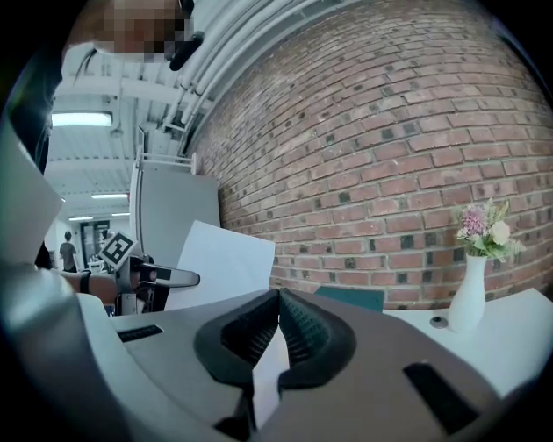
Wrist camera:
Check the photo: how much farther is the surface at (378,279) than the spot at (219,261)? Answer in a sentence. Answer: Taking the spot at (219,261) as the reference, the surface at (378,279) is farther away by 0.119 m.
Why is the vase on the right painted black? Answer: The vase on the right is actually white, not black.
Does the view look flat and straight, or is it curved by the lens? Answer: Curved, like a fisheye lens
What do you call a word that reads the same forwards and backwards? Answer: A word that reads the same both ways is called a palindrome.
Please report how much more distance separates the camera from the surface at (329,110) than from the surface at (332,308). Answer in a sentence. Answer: In this image, the surface at (329,110) is behind the surface at (332,308) by roughly 0.374 m.
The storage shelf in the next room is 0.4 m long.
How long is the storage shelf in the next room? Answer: 0.4 m
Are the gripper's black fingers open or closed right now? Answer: The fingers look closed, with their tips together.
